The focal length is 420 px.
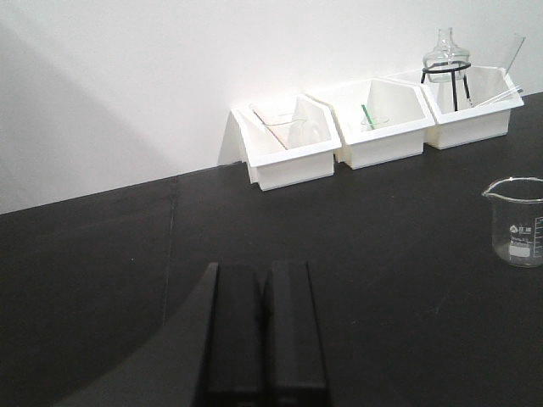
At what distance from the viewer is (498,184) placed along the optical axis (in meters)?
0.42

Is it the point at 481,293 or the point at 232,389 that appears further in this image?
the point at 481,293

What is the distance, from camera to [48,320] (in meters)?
0.46

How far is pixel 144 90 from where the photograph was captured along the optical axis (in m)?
0.81

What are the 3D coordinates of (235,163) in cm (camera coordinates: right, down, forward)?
(-5.7, -4.5, 87.4)

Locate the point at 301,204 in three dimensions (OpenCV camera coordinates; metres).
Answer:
(0.057, 0.030, 0.616)

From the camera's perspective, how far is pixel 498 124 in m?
0.72

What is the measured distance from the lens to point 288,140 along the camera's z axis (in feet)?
2.60

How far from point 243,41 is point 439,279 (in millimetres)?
584

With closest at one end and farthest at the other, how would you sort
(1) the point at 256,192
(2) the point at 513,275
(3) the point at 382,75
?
(2) the point at 513,275, (1) the point at 256,192, (3) the point at 382,75

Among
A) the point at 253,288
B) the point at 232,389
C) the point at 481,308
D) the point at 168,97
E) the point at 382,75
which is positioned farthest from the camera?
the point at 382,75

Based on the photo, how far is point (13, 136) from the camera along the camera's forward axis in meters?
0.79

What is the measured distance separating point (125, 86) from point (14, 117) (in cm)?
20.8

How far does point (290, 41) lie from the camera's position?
0.82m

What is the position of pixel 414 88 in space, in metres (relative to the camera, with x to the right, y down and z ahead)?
(0.253, -0.161, 0.704)

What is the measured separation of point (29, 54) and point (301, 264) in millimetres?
813

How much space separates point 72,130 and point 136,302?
1.556 ft

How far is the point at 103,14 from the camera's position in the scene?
0.75 m

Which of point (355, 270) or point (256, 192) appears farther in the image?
point (256, 192)

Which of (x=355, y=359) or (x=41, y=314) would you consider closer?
(x=355, y=359)

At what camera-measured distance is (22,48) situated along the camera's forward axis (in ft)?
2.46

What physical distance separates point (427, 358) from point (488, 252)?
0.16 m

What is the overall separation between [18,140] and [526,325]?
0.83 metres
